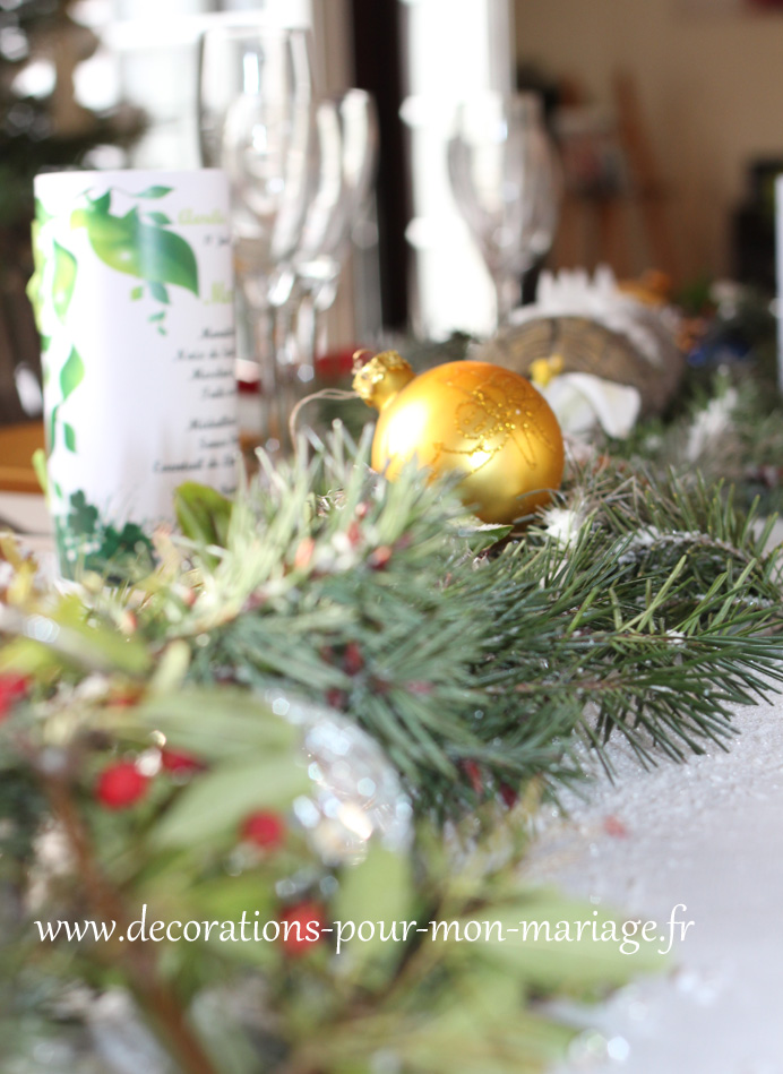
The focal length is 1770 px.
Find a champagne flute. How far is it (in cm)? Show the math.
Location: (260, 173)
Edges: (254, 27), (274, 448)
Size in pixels = √((274 − 254)² + (448 − 27)²) = 421 px
Real size ≈ 21.5 cm
Distance = focal length × real size / size in pixels = 1770 × 21.5 / 421 = 90.4 cm
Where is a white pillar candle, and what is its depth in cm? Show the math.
Location: (131, 350)
Edges: (125, 557), (142, 173)
Size in pixels = √((142 − 125)² + (557 − 173)²) = 384 px
Real size ≈ 13.2 cm
Distance = focal length × real size / size in pixels = 1770 × 13.2 / 384 = 60.8 cm
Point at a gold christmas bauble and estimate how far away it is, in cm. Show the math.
Location: (466, 430)
Edges: (355, 376), (561, 478)
Size in pixels = √((561 − 355)² + (478 − 376)²) = 230 px
Real size ≈ 7.5 cm
Distance = focal length × real size / size in pixels = 1770 × 7.5 / 230 = 57.7 cm
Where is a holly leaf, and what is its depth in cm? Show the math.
Location: (230, 799)
Edges: (153, 835), (302, 767)
Size in pixels = √((302 − 153)² + (835 − 767)²) = 164 px
Real size ≈ 3.6 cm
Distance = focal length × real size / size in pixels = 1770 × 3.6 / 164 = 38.9 cm
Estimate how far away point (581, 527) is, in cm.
54.7
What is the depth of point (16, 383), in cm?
135.3
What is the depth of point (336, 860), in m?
0.41
